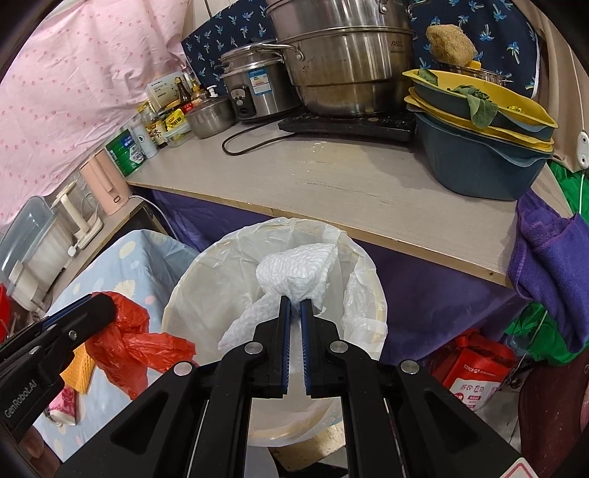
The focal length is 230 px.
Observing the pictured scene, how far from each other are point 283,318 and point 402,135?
0.348 m

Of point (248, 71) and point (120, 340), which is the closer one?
point (120, 340)

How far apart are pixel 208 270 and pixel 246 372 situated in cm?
24.2

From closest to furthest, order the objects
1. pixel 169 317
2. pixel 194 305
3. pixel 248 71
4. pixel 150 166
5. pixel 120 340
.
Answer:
pixel 120 340 < pixel 169 317 < pixel 194 305 < pixel 248 71 < pixel 150 166

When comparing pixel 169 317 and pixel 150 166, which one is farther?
pixel 150 166

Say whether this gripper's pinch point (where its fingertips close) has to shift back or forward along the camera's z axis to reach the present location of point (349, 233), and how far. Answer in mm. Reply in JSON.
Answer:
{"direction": "forward", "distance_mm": 122}

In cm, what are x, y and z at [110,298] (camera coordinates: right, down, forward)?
(-11.3, 3.2, 10.3)

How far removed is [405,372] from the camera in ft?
0.204

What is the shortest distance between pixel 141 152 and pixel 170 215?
0.334 m

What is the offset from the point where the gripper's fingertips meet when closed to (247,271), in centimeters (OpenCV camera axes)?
(-7.1, -0.1, 19.7)

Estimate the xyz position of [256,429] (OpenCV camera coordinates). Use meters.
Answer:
(-0.032, 0.150, 0.142)

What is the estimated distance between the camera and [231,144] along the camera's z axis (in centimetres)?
54.1

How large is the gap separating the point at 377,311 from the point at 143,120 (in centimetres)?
108.7

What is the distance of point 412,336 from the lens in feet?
1.734

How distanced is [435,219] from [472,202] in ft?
0.249

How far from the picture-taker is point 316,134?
1.476 feet

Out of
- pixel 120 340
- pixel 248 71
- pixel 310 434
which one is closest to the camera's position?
pixel 120 340

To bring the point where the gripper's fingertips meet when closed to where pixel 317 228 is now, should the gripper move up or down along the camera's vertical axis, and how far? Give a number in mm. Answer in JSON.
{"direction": "up", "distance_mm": 58}

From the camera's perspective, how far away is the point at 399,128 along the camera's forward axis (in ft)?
1.004

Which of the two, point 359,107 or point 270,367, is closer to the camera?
point 270,367

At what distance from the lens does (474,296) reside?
31.9 centimetres

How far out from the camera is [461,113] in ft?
0.505

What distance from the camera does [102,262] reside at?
398 mm

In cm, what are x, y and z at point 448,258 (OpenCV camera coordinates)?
(15.3, 1.1, 19.1)

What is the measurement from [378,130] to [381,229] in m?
0.207

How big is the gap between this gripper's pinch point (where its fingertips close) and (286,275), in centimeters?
2.2

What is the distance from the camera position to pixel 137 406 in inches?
1.73
